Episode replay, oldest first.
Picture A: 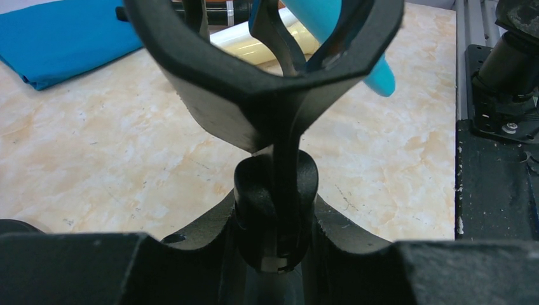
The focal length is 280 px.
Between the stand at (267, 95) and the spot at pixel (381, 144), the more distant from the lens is the spot at pixel (381, 144).
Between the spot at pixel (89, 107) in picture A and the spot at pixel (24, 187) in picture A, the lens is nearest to the spot at pixel (24, 187) in picture A.
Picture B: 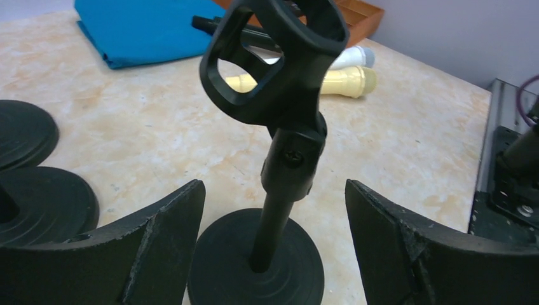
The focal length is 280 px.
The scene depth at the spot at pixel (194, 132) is 33.1 centimetres.
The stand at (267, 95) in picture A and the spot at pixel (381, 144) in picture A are 27.7 centimetres apart.
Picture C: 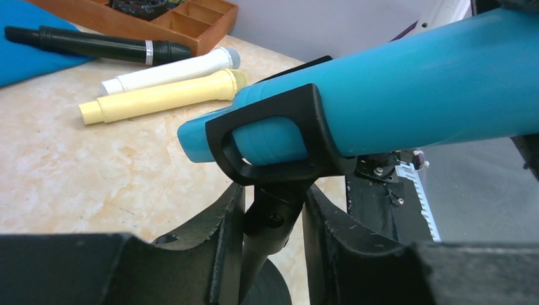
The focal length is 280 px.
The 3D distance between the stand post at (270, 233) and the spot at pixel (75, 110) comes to 34.1 centimetres.
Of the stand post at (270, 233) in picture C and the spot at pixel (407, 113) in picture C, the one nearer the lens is the spot at pixel (407, 113) in picture C.
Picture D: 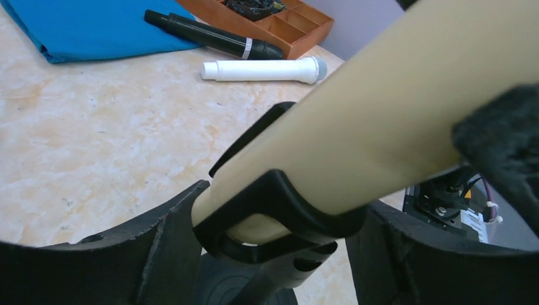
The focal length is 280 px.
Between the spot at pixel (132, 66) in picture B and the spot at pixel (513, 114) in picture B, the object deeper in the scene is the spot at pixel (513, 114) in picture B.
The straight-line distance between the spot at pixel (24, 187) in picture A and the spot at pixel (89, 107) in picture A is 11.4 centimetres.
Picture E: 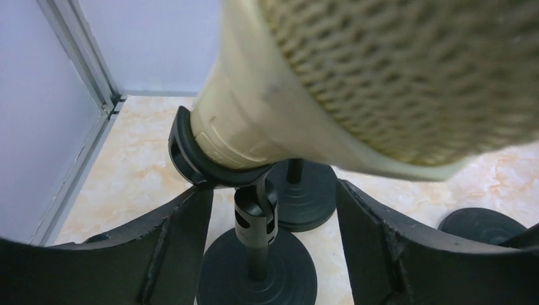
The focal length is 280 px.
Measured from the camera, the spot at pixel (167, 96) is 45.2 centimetres away.
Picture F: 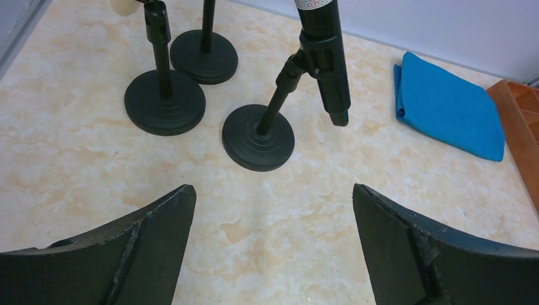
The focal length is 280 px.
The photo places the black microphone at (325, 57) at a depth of 25.8 centimetres.
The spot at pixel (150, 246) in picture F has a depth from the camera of 9.4 centimetres.
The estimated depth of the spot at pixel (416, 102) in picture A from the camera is 34.3 centimetres.
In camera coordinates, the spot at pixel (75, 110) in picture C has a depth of 34.0 centimetres.
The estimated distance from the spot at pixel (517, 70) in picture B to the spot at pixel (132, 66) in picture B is 73.8 centimetres.
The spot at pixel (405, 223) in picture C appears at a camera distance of 35.9 centimetres.
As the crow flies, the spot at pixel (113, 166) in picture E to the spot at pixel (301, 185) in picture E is 23.6 centimetres.
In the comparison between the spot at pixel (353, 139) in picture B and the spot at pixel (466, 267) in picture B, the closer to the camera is the spot at pixel (466, 267) in picture B.
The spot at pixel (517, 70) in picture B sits 56.9 centimetres from the camera.
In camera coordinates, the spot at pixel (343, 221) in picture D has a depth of 7.9 centimetres.
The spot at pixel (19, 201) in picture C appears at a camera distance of 24.5 centimetres.
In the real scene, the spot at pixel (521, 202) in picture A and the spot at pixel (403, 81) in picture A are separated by 19.4 centimetres, point to point.
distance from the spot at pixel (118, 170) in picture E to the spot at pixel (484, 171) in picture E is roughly 48.1 centimetres
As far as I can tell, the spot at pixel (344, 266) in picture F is 37.5 centimetres from the camera.
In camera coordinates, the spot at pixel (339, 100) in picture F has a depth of 30.2 centimetres.
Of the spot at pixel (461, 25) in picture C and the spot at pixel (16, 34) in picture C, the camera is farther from the spot at pixel (16, 34) in picture C.
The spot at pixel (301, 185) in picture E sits 32.0 centimetres from the camera.
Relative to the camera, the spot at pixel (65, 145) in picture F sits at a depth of 34.3 centimetres.
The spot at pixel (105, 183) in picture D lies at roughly 26.9 centimetres from the camera.
